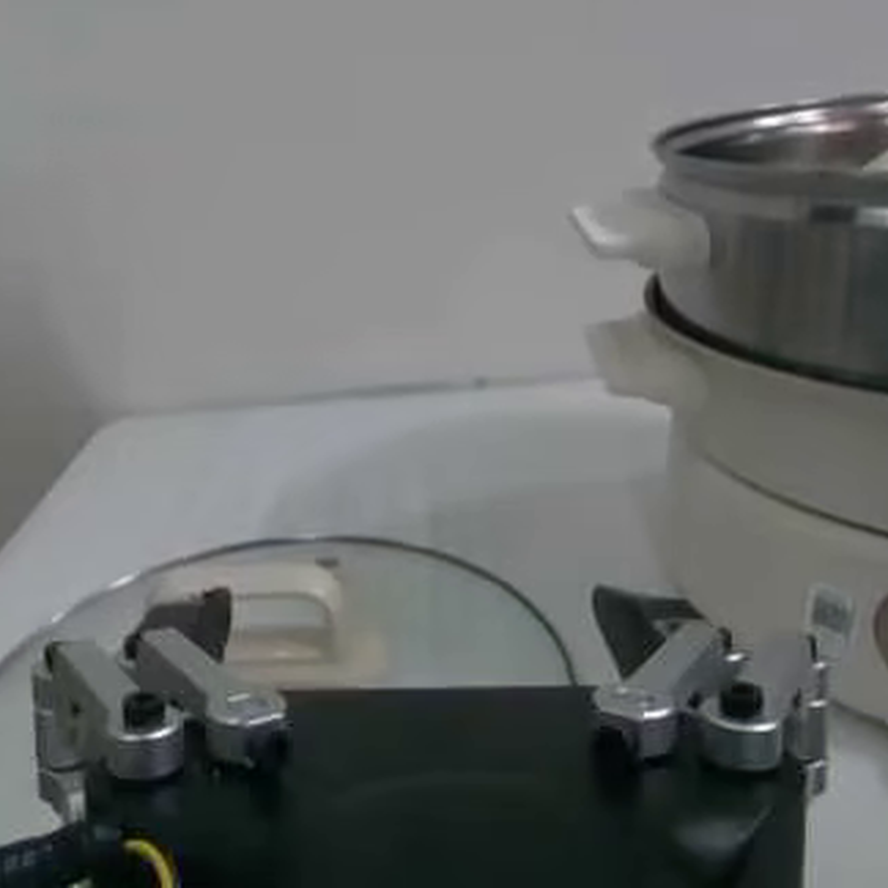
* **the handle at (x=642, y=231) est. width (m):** 0.05
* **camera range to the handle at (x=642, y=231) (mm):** 364
